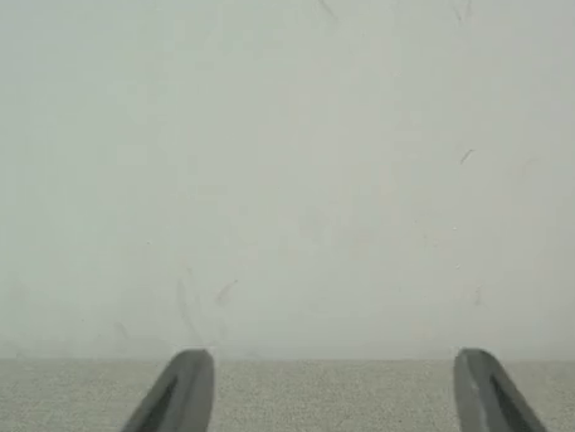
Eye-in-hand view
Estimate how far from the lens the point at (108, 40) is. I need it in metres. 0.485 metres
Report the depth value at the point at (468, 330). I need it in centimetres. 55.4 centimetres
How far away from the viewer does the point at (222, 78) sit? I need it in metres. 0.489 metres
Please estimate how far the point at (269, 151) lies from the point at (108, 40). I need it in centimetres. 14.1 centimetres
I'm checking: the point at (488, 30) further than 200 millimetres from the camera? Yes
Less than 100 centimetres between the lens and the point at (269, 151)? Yes
